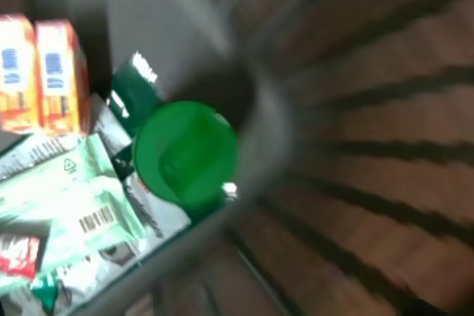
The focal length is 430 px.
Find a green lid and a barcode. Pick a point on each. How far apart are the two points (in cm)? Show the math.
Green lid: at (185, 148), depth ≈ 28.8 cm
Barcode: at (97, 220), depth ≈ 33.4 cm
Offset across the image ≈ 8.9 cm
Depth offset = 33.4 - 28.8 = 4.6 cm
Distance = √(offset across the image² + depth offset²) = √(8.9² + 4.6²) = 10.0 cm
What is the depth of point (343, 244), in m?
0.23
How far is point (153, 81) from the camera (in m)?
0.36
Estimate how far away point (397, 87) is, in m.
0.23
